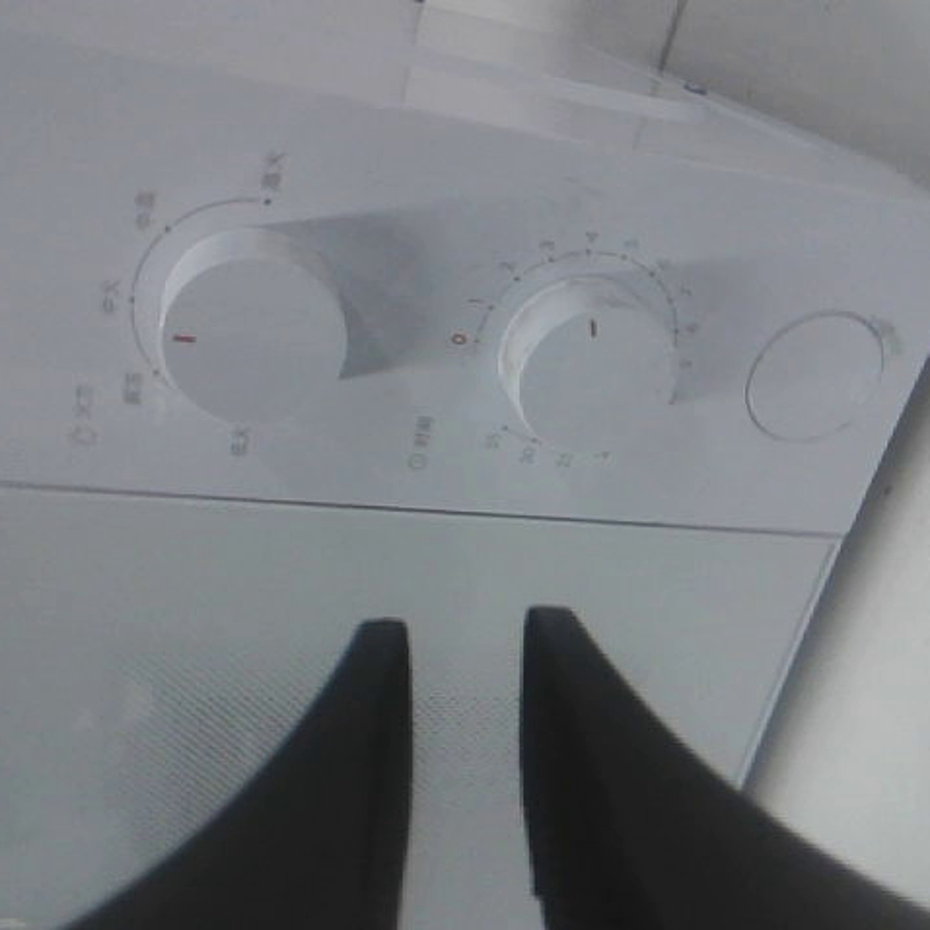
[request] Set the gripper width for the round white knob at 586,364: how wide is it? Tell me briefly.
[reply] It's about 3.8cm across.
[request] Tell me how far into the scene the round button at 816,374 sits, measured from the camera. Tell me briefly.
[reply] Its depth is about 23.1cm.
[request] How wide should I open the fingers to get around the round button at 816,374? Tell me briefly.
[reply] Somewhere near 3.4cm.
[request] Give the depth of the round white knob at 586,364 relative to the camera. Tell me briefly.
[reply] 20.4cm, roughly.
